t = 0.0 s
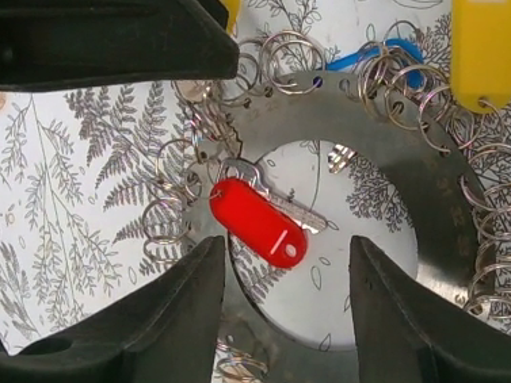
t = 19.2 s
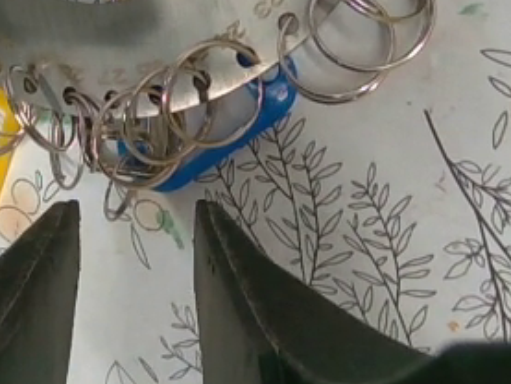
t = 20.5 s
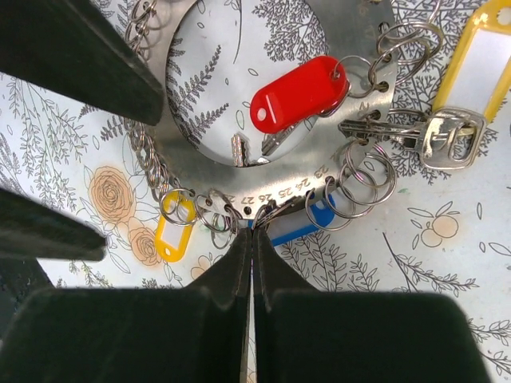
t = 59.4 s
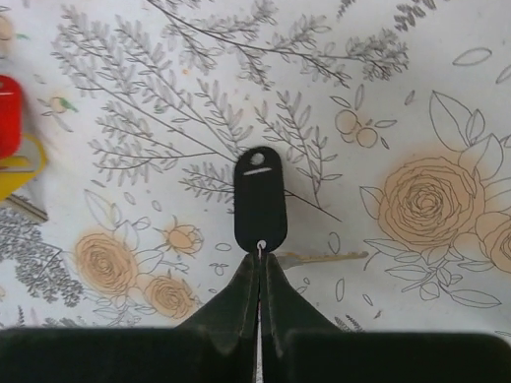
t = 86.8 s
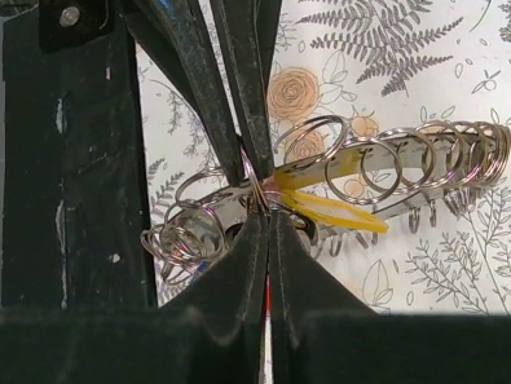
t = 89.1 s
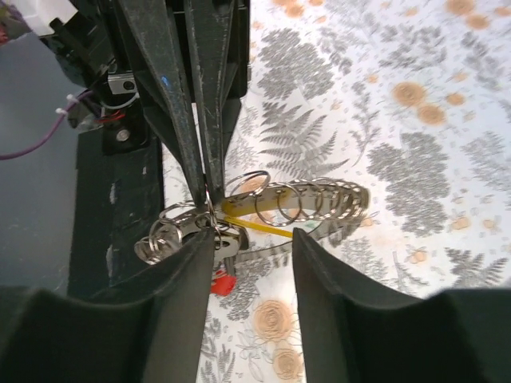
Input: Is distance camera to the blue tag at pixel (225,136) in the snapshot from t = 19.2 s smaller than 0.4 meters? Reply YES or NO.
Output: YES.
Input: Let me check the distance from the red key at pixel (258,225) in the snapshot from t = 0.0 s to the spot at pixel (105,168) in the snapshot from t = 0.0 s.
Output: 0.100 meters.
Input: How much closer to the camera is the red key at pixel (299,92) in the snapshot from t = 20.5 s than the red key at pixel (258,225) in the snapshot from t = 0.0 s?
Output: 0.091 meters.
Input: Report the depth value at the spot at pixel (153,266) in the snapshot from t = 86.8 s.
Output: 0.345 meters.
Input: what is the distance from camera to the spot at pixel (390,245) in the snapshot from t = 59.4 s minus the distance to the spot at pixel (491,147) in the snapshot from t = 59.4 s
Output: 0.023 meters.
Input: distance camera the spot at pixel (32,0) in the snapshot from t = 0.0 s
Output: 0.156 meters.
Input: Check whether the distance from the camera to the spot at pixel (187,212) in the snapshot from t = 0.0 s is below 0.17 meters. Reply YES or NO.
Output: NO.
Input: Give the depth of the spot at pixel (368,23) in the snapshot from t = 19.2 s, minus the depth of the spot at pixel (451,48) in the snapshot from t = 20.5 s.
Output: 0.030 meters.
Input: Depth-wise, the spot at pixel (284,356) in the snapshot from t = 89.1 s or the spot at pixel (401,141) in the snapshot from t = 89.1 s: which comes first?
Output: The spot at pixel (284,356) in the snapshot from t = 89.1 s.
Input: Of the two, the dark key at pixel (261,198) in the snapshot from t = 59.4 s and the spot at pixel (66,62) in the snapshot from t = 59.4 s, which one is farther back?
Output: The spot at pixel (66,62) in the snapshot from t = 59.4 s.
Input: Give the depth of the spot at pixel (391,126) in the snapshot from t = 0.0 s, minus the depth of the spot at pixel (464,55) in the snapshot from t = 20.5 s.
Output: 0.074 meters.
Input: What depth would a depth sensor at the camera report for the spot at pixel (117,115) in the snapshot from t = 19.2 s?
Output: 0.166 meters.
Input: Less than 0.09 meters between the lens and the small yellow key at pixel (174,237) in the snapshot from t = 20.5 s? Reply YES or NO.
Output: NO.
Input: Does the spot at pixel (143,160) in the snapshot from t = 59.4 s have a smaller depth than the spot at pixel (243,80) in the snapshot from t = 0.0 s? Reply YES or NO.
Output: YES.
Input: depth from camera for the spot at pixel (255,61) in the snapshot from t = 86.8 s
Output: 0.127 meters.
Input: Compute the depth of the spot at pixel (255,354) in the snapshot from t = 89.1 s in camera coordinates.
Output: 0.307 meters.
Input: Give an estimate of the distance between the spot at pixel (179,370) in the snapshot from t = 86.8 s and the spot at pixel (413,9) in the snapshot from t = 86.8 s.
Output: 0.338 meters.
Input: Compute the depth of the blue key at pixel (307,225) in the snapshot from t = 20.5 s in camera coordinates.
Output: 0.155 meters.
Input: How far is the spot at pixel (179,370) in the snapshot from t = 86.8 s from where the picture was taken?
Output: 0.034 meters.
